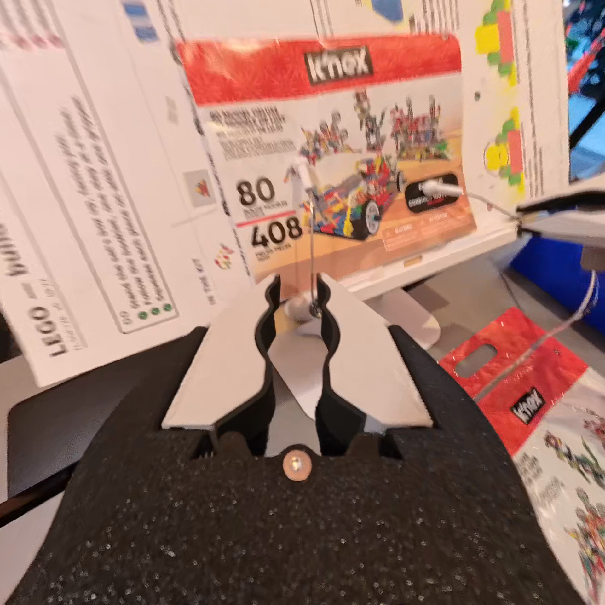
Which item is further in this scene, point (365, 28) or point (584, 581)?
point (584, 581)

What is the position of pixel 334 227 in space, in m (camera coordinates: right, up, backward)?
(0.021, 0.050, -0.167)

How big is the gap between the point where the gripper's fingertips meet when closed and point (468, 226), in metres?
0.156

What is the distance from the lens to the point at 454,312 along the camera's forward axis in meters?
0.376

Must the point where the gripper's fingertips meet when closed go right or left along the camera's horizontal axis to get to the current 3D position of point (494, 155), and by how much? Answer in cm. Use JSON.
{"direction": "right", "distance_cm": 16.4}

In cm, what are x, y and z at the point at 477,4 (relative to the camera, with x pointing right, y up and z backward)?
(13.6, 23.1, -19.7)

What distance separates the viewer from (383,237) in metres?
0.184

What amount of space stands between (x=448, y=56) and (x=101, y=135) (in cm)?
24.1

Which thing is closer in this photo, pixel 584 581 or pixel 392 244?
pixel 392 244

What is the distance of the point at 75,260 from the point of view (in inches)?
4.65

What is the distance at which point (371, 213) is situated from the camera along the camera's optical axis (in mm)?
179

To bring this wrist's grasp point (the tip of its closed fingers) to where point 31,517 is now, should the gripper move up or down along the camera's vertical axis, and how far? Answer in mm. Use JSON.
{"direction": "down", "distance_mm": 209}

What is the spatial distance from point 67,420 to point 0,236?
0.260 metres

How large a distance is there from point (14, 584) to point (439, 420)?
362mm

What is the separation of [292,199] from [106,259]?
0.103m

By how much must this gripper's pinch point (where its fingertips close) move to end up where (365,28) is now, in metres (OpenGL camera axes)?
(0.041, 0.161, -0.012)

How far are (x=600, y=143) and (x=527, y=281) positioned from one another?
172.99 inches

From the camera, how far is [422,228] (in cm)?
19.6

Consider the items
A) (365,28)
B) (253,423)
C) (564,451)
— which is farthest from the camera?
(564,451)

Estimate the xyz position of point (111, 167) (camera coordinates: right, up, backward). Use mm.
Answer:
(-90, 64, -120)

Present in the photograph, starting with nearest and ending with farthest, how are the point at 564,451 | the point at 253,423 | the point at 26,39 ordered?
the point at 253,423 → the point at 26,39 → the point at 564,451

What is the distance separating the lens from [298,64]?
0.149m

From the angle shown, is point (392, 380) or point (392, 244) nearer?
point (392, 380)

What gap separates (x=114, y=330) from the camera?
126mm

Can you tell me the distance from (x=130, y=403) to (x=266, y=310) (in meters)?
0.052

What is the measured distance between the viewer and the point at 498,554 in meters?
0.040

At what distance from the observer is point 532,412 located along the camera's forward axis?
0.961 ft
